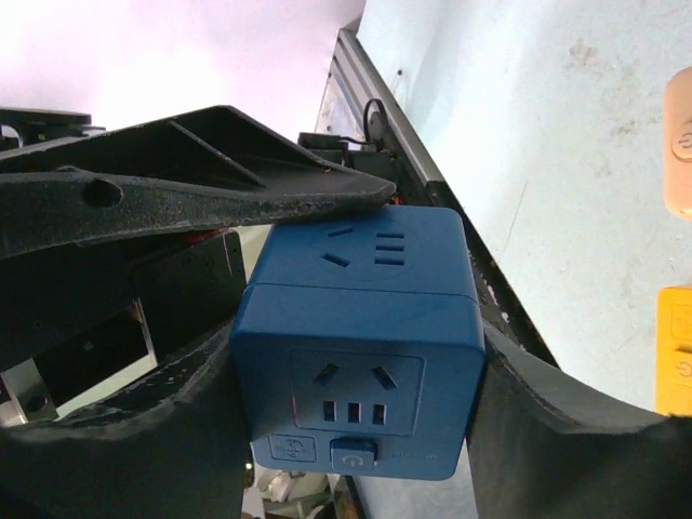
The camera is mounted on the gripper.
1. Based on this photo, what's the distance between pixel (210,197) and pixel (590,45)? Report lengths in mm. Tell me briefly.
Roughly 293 mm.
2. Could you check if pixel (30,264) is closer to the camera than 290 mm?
Yep
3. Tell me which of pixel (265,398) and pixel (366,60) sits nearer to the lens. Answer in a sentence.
Pixel (265,398) is nearer the lens.
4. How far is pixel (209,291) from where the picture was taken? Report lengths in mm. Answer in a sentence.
That's 194 mm.
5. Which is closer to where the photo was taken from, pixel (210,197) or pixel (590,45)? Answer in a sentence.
Pixel (210,197) is the nearer one.
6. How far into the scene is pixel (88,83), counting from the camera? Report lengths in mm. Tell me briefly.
Somewhere near 686 mm.
